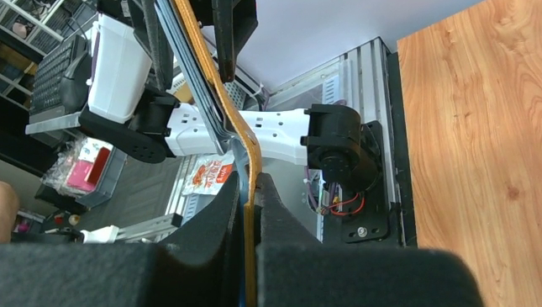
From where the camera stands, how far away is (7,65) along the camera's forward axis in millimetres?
3742

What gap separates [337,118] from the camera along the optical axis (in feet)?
1.520

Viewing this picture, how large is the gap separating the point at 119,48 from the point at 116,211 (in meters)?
3.015

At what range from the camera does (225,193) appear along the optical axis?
11.8cm

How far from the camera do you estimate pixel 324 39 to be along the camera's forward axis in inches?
28.58

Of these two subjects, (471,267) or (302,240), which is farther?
(471,267)

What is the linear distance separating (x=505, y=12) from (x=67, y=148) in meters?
3.926

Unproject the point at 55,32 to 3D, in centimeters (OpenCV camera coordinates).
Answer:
(-226.4, -126.8, 367.1)

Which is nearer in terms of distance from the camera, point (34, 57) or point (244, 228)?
point (244, 228)

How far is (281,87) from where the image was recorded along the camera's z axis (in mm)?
843

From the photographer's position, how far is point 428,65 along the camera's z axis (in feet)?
1.932

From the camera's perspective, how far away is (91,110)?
0.453m

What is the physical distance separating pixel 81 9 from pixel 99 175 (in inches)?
80.42

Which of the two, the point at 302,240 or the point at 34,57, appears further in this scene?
the point at 34,57

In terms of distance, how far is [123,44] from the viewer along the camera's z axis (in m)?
0.359

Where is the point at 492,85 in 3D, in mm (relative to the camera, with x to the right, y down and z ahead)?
(307, -94, 494)

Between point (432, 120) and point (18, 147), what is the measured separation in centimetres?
415.1

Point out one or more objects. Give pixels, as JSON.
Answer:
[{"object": "leather", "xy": [203, 59]}]
